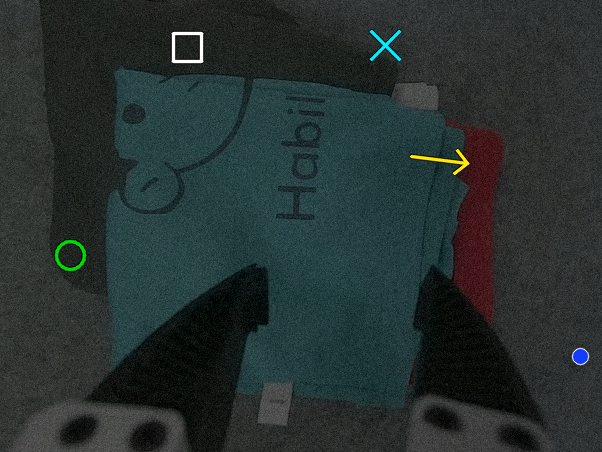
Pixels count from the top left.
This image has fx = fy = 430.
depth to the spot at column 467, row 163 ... 247 mm
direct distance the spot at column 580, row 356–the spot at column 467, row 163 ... 169 mm
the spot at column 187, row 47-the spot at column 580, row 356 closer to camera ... The spot at column 187, row 47
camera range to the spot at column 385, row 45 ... 262 mm
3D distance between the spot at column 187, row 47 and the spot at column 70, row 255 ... 123 mm
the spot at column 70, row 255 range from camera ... 223 mm
